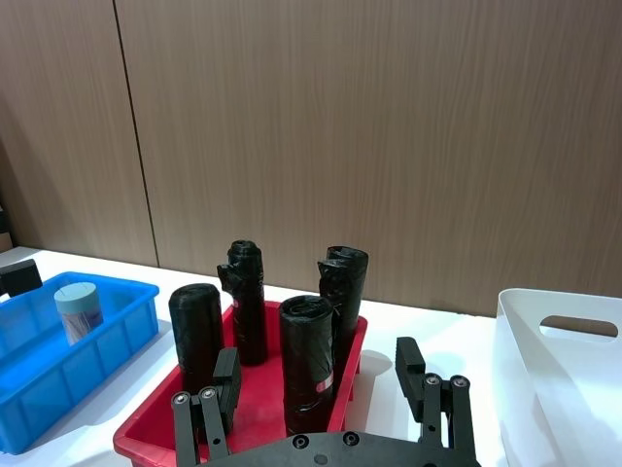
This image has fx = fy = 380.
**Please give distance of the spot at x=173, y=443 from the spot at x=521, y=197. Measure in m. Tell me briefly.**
The straight-line distance between the spot at x=173, y=443 and the spot at x=521, y=197 is 0.496 metres.

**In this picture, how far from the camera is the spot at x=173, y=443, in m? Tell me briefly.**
From where the picture was taken, the spot at x=173, y=443 is about 0.367 metres away.

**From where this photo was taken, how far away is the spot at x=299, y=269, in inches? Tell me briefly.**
In this image, the depth of the spot at x=299, y=269 is roughly 25.8 inches.

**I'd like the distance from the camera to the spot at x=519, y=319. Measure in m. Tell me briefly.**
Relative to the camera, the spot at x=519, y=319 sits at a depth of 0.435 metres.

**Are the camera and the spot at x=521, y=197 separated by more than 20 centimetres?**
Yes

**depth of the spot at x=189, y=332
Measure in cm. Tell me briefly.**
The spot at x=189, y=332 lies at roughly 33.1 centimetres from the camera.

